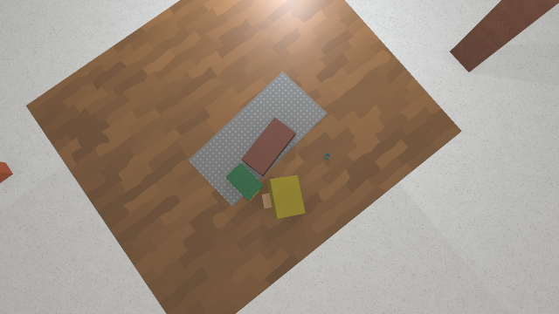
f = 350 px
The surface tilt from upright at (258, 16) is 90 degrees.
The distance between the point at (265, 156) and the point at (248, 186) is 109 millimetres.
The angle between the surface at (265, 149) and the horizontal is 0 degrees.
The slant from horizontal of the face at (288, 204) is 23 degrees.
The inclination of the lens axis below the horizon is 80 degrees.
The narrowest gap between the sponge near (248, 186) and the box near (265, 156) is 9 millimetres.
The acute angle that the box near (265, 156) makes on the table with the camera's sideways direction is 52 degrees.
